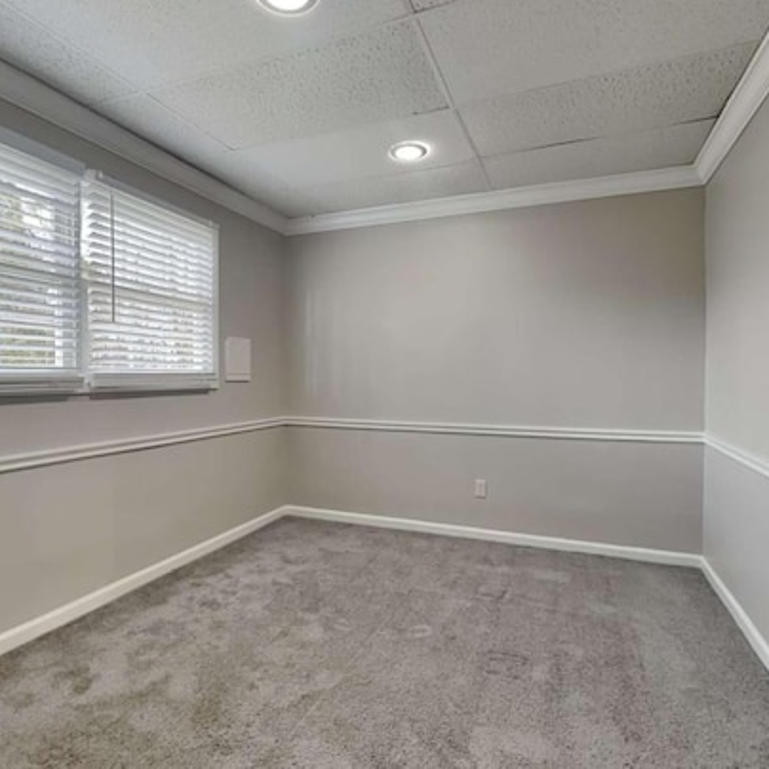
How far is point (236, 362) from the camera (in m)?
3.484
